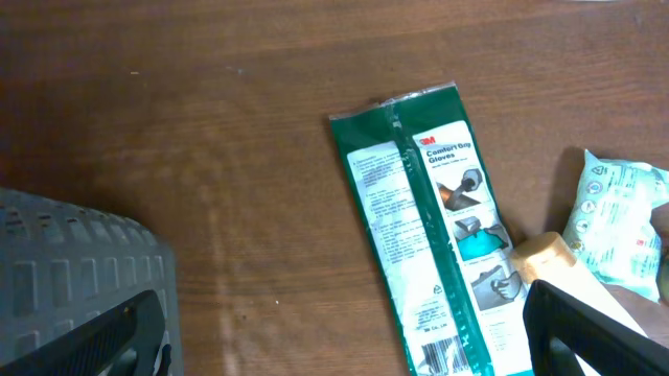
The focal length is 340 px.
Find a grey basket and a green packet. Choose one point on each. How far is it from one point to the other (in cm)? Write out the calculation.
Grey basket: at (82, 257), depth ≈ 21.3 cm
Green packet: at (416, 175), depth ≈ 33.7 cm
Offset across the image ≈ 24.8 cm
Depth offset = 33.7 − 21.3 = 12.4 cm
Distance = √(offset across the image² + depth offset²) = √(24.8² + 12.4²) = 27.7 cm
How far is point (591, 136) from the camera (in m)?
0.349
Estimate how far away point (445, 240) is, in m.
0.327
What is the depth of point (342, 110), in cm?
37.1
